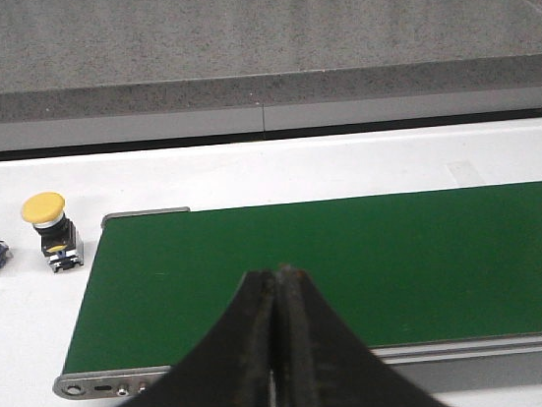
[request] How much farther into the scene does pixel (10, 60) lie than pixel (187, 259)? Roughly is fine. Write numbers in words.
[reply] twenty-two centimetres
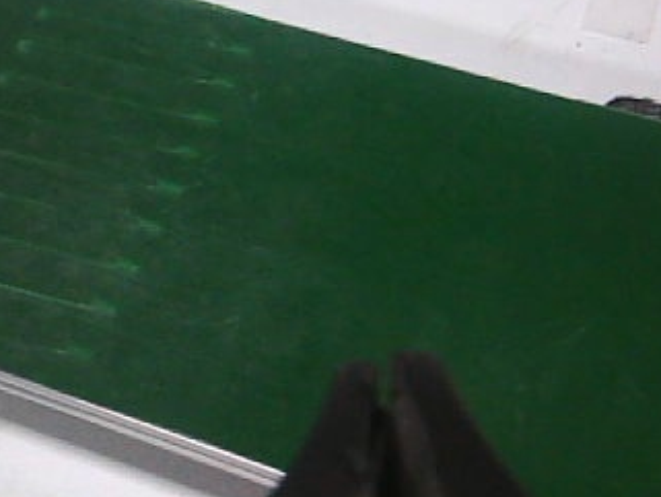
[request] How much farther into the scene does pixel (554, 60) lie than pixel (136, 161)? Roughly is fine. Write numbers in words.
[reply] nine centimetres
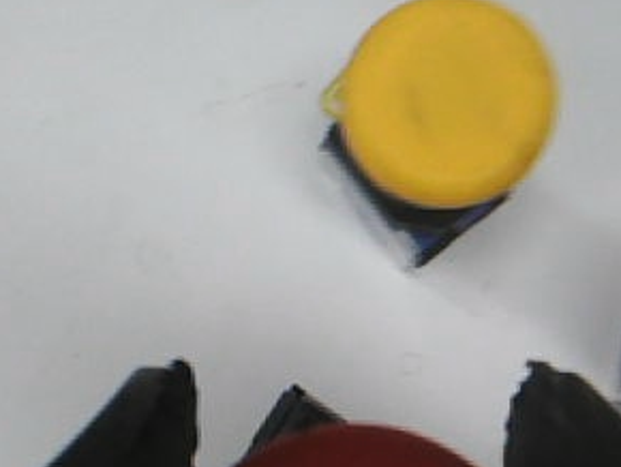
[request] How much farther into the scene does pixel (99, 230) lie than pixel (382, 453)? Roughly is fine. Write numbers in words.
[reply] fifteen centimetres
